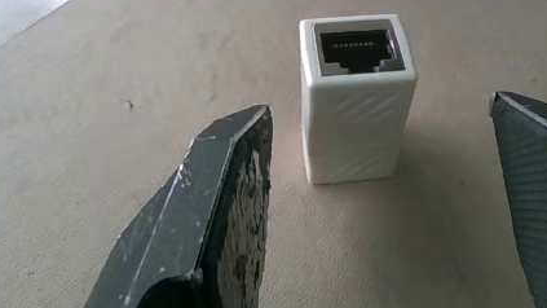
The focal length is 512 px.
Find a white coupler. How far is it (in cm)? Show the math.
Location: (357, 97)
Endpoints: (301, 101), (411, 97)
Span in pixels = sqrt((411 - 301)^2 + (101 - 97)^2) = 110 px
Actual span: about 2.1 cm
Depth = focal length * actual span / span in pixels = 512 * 2.1 / 110 = 9.8 cm
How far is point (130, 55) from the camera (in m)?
0.140
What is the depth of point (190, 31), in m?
0.146
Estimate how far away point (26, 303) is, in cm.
9.8
